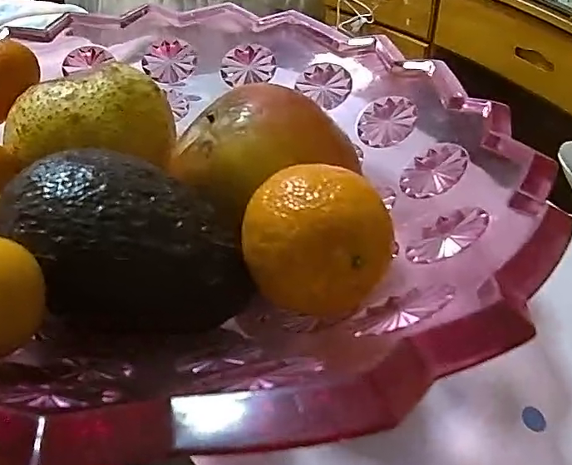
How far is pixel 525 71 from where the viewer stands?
929mm

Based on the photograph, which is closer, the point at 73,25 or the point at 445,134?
the point at 445,134

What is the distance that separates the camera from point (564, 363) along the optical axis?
18.3 centimetres

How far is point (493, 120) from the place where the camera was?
0.601 feet

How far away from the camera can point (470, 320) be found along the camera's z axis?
0.09 m

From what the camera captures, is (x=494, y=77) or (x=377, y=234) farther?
(x=494, y=77)

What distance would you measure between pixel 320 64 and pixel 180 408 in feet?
0.73

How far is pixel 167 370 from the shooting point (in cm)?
12.2

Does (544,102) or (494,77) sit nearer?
(494,77)

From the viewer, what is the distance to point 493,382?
16.8 cm

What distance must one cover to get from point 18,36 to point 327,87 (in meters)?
0.16

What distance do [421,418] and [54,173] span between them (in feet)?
0.43

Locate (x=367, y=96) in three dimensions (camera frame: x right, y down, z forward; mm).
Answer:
(41, -65, 236)

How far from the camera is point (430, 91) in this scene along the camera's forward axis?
0.21 metres

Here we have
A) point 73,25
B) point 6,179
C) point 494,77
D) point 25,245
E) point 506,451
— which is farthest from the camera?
point 494,77

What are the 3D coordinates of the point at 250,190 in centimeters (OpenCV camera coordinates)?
(-1.0, -1.2, 15.1)

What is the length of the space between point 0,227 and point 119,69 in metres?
0.09

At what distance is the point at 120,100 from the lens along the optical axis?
0.18 m

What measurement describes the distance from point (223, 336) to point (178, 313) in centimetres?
1.6

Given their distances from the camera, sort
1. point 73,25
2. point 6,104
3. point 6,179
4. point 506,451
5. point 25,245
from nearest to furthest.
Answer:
point 25,245 → point 506,451 → point 6,179 → point 6,104 → point 73,25

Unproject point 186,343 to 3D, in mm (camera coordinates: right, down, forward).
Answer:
(-28, 31, 138)

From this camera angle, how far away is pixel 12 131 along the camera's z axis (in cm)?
17.7

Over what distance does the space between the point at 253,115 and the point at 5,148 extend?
0.10 metres
